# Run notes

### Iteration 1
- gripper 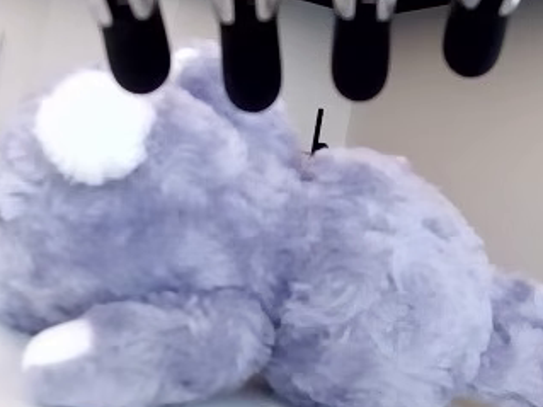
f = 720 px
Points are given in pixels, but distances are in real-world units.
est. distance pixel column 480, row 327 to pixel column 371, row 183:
5cm

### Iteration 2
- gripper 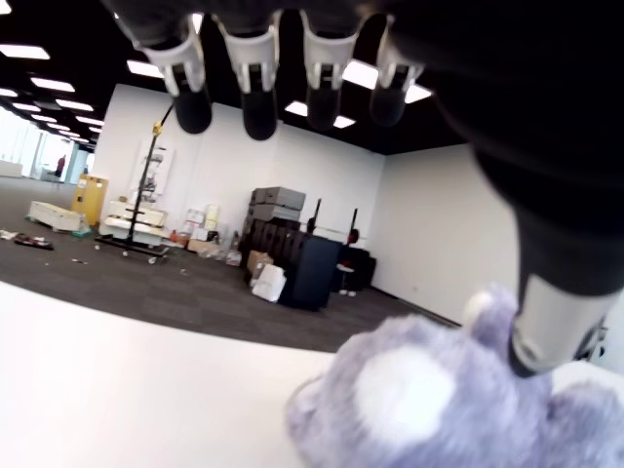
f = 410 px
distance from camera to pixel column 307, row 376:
40cm
